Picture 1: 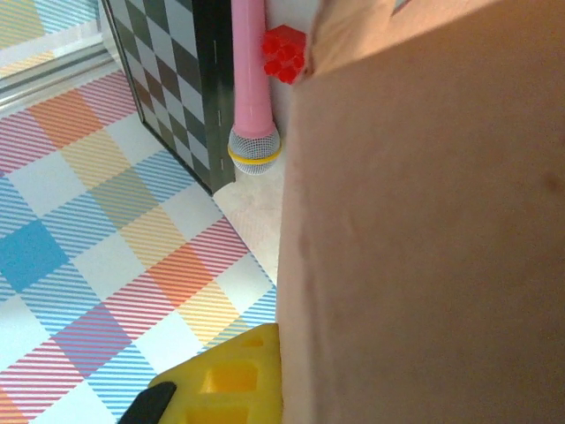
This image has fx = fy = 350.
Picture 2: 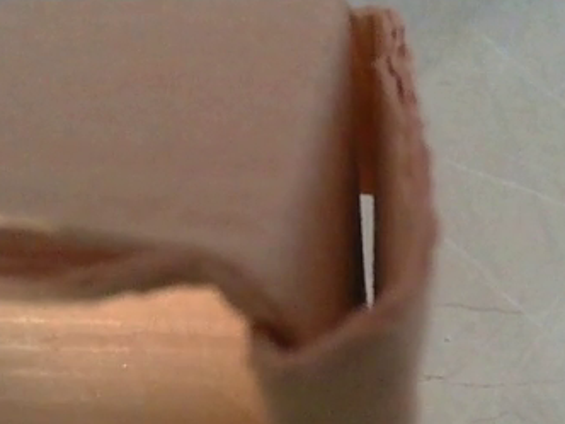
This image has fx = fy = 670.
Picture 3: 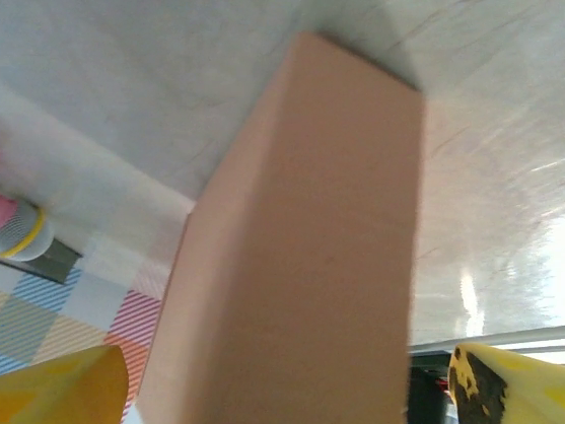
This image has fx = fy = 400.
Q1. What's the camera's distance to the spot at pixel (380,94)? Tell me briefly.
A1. Looks like 10.1 centimetres.

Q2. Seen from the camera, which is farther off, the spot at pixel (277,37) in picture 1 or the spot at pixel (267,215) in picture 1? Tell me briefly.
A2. Probably the spot at pixel (267,215) in picture 1.

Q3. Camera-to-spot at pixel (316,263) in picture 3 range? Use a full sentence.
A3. The camera is 8.3 centimetres from the spot at pixel (316,263) in picture 3.

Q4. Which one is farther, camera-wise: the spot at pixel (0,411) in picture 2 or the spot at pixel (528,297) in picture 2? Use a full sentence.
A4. The more distant is the spot at pixel (528,297) in picture 2.

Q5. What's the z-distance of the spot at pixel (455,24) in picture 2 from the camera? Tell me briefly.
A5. Estimated at 14.3 centimetres.

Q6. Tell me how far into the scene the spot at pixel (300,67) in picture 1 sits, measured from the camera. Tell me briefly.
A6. Its depth is about 23.6 centimetres.

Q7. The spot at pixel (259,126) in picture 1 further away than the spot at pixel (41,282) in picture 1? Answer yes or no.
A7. No

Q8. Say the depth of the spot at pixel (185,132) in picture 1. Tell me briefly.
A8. 41.9 centimetres, roughly.

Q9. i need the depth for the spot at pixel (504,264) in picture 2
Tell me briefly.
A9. 14.6 centimetres from the camera.

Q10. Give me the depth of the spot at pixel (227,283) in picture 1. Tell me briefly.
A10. 67.1 centimetres.

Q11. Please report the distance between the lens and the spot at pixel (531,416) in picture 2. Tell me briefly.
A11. It's about 14.8 centimetres away.

